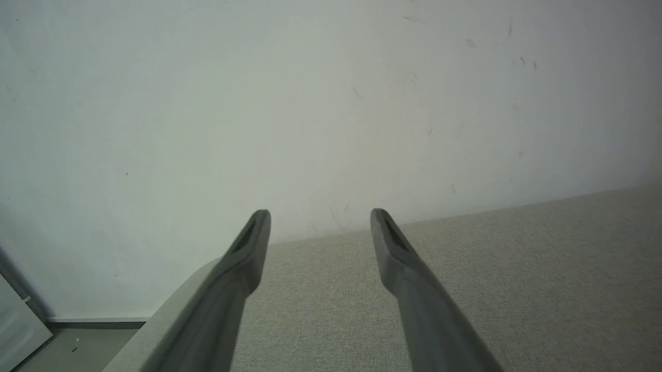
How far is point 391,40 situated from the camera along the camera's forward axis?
389 millimetres

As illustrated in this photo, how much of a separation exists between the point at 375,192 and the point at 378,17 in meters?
0.297

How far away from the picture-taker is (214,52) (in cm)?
43.4

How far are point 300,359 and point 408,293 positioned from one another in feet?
0.751

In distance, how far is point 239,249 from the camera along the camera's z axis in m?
0.084

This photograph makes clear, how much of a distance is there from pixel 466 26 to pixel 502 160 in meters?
0.231

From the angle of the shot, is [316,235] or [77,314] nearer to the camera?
[316,235]

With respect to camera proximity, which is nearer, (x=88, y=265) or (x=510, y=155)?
(x=510, y=155)

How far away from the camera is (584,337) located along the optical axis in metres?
0.176

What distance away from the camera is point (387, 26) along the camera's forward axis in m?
0.382

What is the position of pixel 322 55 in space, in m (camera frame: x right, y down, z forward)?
(-0.011, -0.202, 0.411)

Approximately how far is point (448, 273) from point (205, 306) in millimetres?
284

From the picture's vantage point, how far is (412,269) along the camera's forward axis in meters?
0.070

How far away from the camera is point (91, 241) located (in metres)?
0.693

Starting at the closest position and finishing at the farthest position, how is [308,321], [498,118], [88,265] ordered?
[308,321]
[498,118]
[88,265]

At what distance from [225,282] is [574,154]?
573 mm

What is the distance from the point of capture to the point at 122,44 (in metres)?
0.451

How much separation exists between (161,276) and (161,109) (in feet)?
1.573

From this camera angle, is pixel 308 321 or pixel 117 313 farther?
pixel 117 313

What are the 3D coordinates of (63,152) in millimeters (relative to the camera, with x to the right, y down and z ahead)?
(-638, -64, 582)

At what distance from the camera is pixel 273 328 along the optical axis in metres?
0.286

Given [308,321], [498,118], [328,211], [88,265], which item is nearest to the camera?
[308,321]

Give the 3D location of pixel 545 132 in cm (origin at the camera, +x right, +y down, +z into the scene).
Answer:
(36.0, -7.9, 41.1)
